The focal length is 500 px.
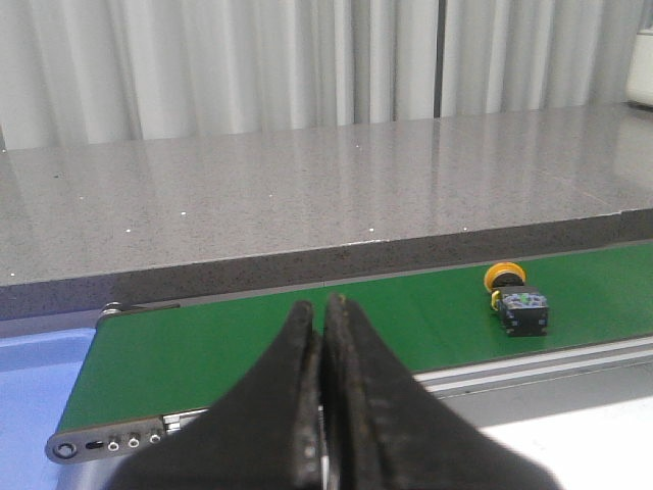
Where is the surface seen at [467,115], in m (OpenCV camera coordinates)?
(0.349, -0.264, 1.247)

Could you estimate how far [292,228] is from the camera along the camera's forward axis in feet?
2.029

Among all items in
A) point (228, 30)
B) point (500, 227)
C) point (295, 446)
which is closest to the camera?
point (295, 446)

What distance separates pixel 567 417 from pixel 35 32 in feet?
3.701

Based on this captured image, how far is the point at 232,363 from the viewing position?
0.422m

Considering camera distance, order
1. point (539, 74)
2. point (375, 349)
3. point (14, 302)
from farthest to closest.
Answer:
point (539, 74) → point (14, 302) → point (375, 349)

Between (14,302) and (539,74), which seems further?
(539,74)

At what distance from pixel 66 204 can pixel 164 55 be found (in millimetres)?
454

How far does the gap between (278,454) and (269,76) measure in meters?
1.151

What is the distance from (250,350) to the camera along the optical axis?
43.6 cm

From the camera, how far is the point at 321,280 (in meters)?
0.578

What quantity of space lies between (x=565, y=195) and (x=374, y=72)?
61.4cm

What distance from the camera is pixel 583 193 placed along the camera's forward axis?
2.250ft

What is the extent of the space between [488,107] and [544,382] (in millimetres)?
896

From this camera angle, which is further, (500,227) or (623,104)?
(623,104)

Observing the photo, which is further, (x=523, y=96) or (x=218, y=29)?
(x=523, y=96)

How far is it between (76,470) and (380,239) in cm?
36.2

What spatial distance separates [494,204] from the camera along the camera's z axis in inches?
26.11

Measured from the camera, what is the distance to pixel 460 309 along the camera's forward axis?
479 millimetres

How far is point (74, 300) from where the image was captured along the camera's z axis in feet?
1.756

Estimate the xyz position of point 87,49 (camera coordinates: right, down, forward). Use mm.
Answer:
(-486, -350, 1022)

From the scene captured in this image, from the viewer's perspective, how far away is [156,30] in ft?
3.373

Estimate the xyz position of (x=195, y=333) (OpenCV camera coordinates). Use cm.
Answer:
(-12.2, 10.2, 46.3)
